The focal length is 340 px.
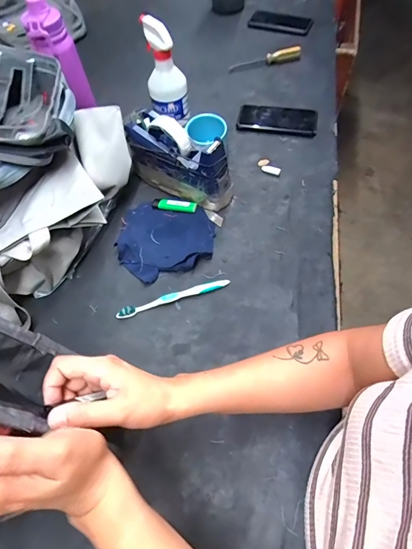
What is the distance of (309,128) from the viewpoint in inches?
27.36

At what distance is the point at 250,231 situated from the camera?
589 mm

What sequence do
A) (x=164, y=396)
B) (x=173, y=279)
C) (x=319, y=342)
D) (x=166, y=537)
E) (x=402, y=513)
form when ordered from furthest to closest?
1. (x=173, y=279)
2. (x=319, y=342)
3. (x=164, y=396)
4. (x=166, y=537)
5. (x=402, y=513)

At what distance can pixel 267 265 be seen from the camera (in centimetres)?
55.1

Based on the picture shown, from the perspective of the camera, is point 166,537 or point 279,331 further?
point 279,331

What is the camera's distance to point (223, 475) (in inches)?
15.88

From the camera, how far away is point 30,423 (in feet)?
0.85

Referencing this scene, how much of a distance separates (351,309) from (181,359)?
3.331 ft

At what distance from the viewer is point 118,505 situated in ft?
0.80

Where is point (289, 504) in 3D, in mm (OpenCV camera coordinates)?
(96, 264, 385)

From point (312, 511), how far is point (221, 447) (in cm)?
12.9

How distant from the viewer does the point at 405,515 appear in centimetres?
19.9

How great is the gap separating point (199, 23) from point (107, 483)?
1182 millimetres

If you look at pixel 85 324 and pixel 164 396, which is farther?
pixel 85 324

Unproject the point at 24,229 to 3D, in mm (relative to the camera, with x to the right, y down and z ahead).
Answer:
(-253, -63, 468)

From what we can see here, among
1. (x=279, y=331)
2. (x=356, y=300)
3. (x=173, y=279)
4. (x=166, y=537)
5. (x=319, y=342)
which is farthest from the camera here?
(x=356, y=300)

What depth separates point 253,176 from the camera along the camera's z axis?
65.9cm

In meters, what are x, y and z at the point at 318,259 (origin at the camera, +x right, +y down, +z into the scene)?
(0.184, -0.025, 0.546)

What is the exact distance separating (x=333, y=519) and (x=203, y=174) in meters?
0.47

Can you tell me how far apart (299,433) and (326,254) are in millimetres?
276

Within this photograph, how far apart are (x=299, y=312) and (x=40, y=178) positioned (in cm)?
44.7

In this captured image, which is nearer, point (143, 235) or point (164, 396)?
point (164, 396)

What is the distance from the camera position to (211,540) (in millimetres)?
375
